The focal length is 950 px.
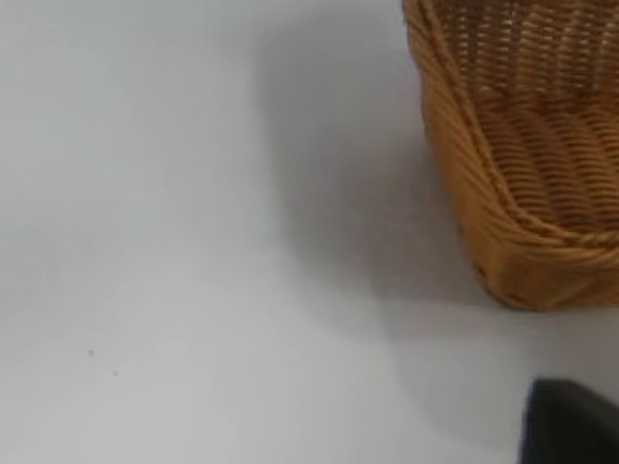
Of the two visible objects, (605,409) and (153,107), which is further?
(153,107)

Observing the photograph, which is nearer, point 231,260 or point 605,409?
point 605,409

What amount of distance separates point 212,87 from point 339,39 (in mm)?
90

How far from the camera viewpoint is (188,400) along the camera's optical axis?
0.402 m

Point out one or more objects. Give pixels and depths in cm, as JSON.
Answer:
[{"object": "table", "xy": [21, 111], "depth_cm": 49.5}]

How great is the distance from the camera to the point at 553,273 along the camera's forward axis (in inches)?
15.79

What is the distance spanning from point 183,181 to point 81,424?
0.143 meters

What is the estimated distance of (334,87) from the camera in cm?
54.2

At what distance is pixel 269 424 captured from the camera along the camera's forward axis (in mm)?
401

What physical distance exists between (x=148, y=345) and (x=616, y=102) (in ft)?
1.019

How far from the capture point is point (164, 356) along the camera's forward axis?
413mm

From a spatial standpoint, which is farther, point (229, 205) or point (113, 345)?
point (229, 205)

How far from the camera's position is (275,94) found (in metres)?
0.532

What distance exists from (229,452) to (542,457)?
11.26 inches

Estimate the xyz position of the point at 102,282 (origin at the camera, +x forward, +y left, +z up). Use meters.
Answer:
(0.432, 0.095, -0.023)

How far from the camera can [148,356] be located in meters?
0.412

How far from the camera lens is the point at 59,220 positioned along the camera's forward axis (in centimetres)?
45.2

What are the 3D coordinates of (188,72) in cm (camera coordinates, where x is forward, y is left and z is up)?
(53.3, 6.8, 9.0)
